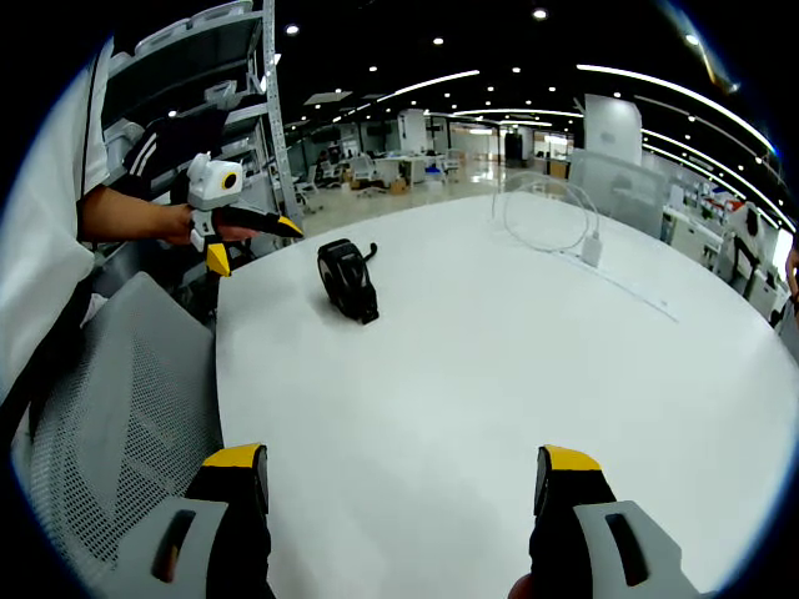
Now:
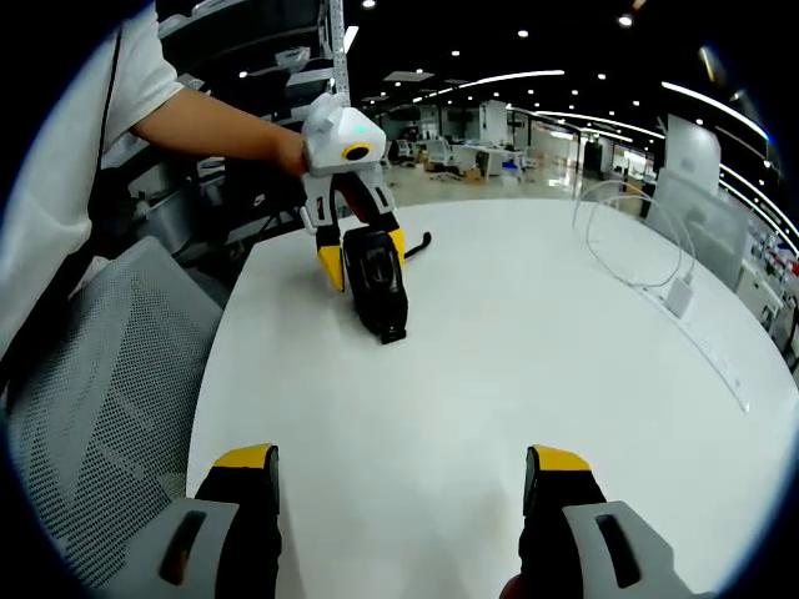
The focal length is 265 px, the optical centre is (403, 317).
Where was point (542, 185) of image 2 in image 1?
[466, 183]
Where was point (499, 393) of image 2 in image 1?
[455, 338]
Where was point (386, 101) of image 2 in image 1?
[307, 125]
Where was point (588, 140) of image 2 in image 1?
[507, 132]
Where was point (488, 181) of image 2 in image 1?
[413, 189]
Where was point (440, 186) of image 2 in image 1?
[367, 202]
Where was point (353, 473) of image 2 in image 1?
[368, 411]
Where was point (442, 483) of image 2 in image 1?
[433, 400]
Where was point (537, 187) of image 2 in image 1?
[461, 186]
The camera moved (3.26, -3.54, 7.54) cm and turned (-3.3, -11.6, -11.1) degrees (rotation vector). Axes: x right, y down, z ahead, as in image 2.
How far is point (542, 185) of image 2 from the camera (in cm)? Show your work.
In image 1: (466, 183)
Lens distortion: too large to triangulate
Depth by eye ≈ 380.6 cm
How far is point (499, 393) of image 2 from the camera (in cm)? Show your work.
In image 1: (455, 338)
Lens distortion: too large to triangulate
Depth by eye ≈ 18.7 cm
